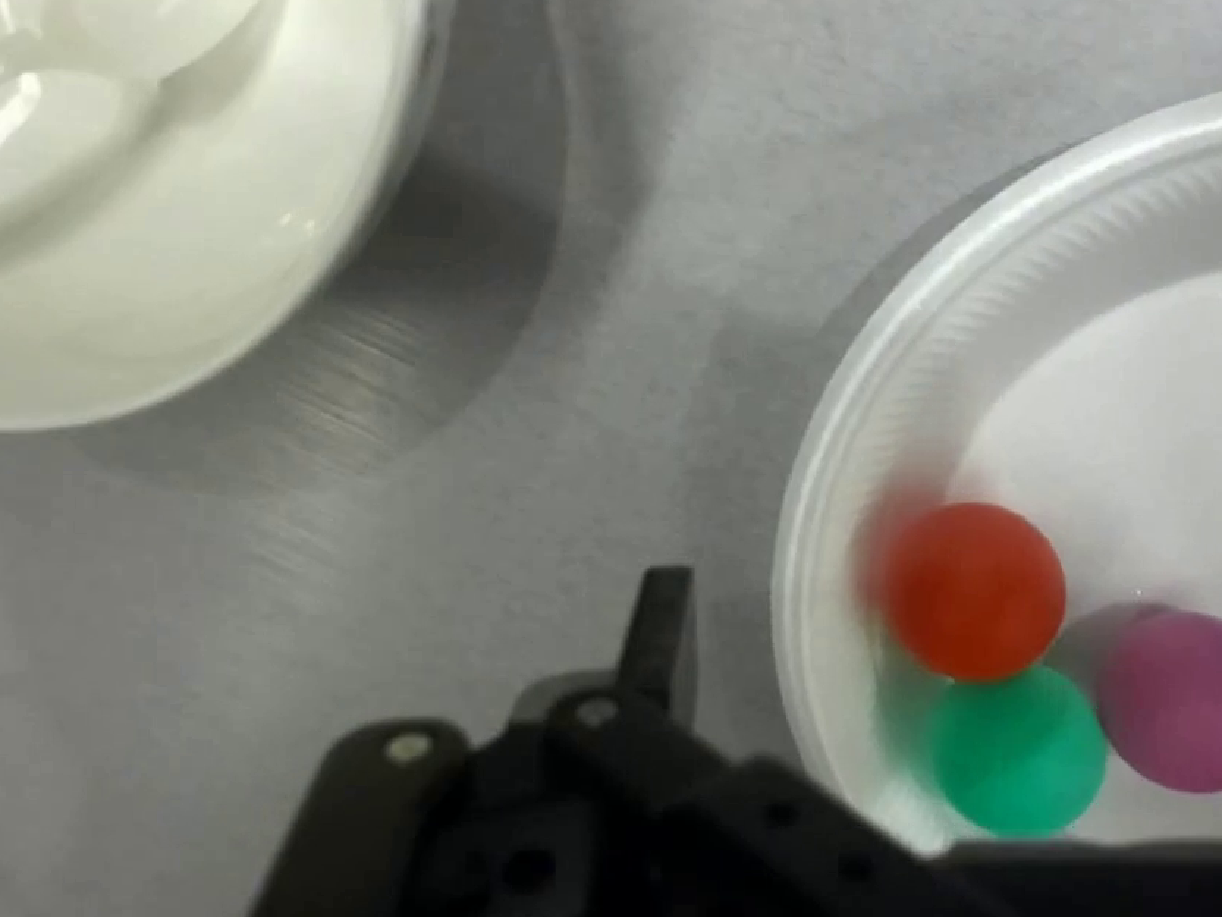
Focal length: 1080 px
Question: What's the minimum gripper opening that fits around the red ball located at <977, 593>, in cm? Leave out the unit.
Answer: 4.1

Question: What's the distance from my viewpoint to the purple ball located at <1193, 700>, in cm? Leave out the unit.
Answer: 22.6

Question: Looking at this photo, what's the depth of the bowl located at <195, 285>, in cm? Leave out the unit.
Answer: 23.2

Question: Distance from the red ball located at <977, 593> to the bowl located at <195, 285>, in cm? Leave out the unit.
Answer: 18.0

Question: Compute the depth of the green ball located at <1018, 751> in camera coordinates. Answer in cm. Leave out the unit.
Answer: 22.8

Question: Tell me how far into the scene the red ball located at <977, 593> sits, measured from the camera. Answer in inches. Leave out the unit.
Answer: 8.8

